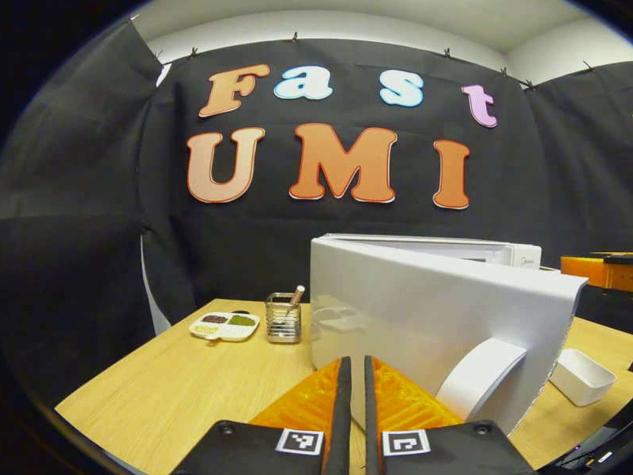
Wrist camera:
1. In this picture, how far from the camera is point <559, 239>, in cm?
I'd estimate 75.7 cm.
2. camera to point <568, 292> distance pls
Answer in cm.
The camera is 7.1 cm from point <568, 292>.
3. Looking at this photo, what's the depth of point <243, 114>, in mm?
Around 876 mm.
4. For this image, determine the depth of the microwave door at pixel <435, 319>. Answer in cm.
14.9 cm, roughly.
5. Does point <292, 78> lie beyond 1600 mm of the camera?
no
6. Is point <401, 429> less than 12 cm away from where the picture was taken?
yes
